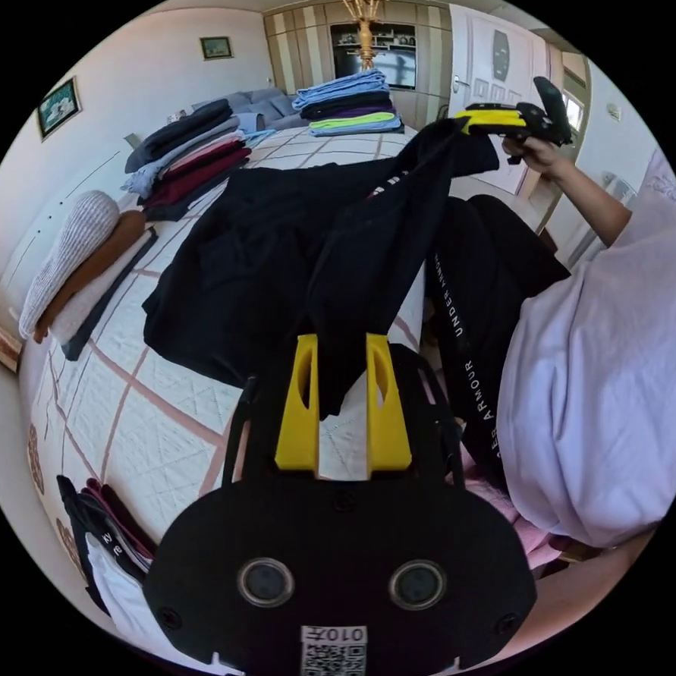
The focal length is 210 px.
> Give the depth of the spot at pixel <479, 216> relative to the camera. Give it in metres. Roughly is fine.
~0.42 m
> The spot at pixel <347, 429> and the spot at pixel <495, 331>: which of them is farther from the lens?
The spot at pixel <495, 331>
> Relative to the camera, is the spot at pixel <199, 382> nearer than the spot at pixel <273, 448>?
No
